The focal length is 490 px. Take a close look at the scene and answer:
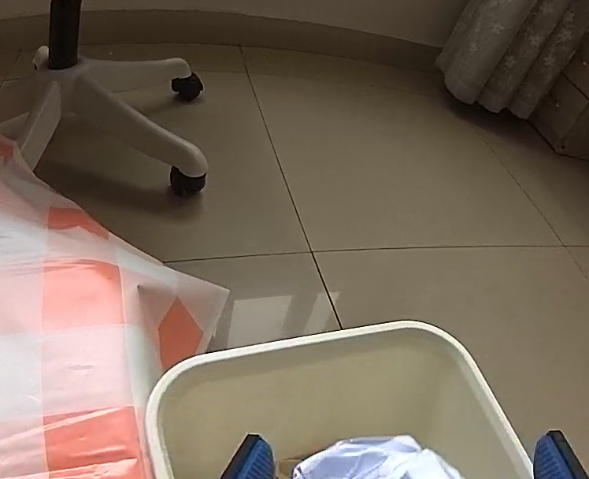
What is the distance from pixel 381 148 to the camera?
1.024m

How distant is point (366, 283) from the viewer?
731mm

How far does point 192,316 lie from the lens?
15.22 inches

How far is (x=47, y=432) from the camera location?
22.8 centimetres

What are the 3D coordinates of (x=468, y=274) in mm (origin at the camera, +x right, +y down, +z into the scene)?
(300, 57, 803)

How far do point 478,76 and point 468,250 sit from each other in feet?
1.942

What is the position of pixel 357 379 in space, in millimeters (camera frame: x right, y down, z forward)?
(44, 100, 336)

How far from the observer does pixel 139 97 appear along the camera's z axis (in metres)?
0.959

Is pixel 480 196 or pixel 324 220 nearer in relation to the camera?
pixel 324 220

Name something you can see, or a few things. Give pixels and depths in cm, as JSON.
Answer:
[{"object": "checked tablecloth", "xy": [21, 369], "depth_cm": 24.9}, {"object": "white bin", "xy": [494, 408], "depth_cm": 29.1}]

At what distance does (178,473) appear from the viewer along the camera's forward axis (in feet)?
0.990

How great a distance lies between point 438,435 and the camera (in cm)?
34.0

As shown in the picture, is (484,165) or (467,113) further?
(467,113)

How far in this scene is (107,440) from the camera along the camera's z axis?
234mm

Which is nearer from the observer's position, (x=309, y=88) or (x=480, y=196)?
(x=480, y=196)

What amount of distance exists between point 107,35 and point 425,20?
0.882 m

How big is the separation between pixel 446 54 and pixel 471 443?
1.206 metres

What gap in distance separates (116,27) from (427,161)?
2.801ft
